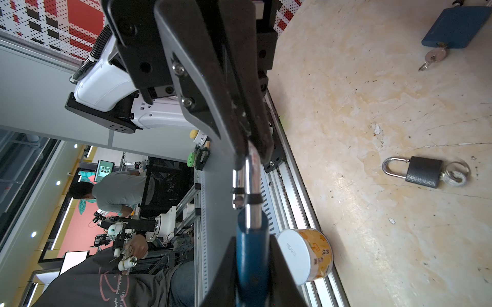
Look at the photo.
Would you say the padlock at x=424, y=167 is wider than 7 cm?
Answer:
no
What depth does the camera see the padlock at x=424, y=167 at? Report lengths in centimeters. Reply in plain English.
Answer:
Along the camera's viewing axis, the padlock at x=424, y=167 is 20.9 cm out.
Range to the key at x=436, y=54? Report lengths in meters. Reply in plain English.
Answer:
The key at x=436, y=54 appears at a camera distance of 0.225 m.
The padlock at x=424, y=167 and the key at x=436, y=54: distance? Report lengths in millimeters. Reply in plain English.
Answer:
From the padlock at x=424, y=167 to the key at x=436, y=54 it is 142 mm.
